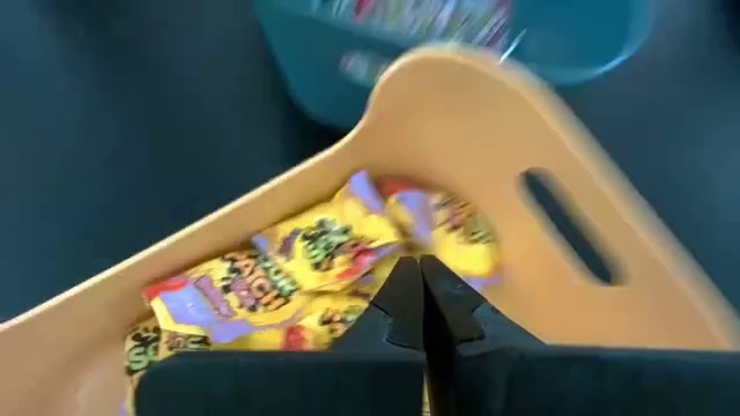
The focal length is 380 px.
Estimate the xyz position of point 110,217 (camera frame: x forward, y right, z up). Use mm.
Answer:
(222, -159, -5)

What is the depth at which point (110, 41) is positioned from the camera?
256 mm

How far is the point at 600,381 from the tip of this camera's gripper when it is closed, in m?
0.076

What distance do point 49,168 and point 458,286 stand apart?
265 mm

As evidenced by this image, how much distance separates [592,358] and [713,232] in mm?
319

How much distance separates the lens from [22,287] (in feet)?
0.677

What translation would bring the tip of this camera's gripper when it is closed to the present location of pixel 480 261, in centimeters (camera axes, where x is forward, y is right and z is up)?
(8.6, 4.4, -0.9)

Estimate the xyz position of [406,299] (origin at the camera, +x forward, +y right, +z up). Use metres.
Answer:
(0.076, 0.006, -0.018)

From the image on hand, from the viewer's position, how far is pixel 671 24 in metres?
0.318

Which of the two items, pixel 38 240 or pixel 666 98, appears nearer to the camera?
pixel 38 240

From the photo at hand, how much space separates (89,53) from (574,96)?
0.349m

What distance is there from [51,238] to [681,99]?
45.3 centimetres

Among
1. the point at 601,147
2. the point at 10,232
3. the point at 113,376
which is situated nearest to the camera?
the point at 113,376

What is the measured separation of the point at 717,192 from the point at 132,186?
0.405 metres

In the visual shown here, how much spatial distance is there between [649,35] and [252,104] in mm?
329

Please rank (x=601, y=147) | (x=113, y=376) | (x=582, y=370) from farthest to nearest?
(x=601, y=147) > (x=113, y=376) > (x=582, y=370)

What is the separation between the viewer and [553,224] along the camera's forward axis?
0.822ft

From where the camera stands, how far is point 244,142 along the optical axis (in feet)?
0.803

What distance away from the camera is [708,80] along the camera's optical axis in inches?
11.99

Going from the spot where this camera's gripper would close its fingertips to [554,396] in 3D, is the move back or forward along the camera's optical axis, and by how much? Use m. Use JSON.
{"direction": "back", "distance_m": 0.072}

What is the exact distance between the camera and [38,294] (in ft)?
0.675

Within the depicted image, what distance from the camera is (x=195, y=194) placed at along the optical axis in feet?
0.759

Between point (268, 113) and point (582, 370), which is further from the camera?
point (268, 113)

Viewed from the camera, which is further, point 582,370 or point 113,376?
point 113,376

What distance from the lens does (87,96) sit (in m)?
0.243

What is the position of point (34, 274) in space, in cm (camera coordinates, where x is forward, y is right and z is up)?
(20.9, -19.2, -3.7)

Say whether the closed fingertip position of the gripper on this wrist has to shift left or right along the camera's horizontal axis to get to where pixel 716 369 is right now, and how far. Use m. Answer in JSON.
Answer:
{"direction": "right", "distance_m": 0.021}
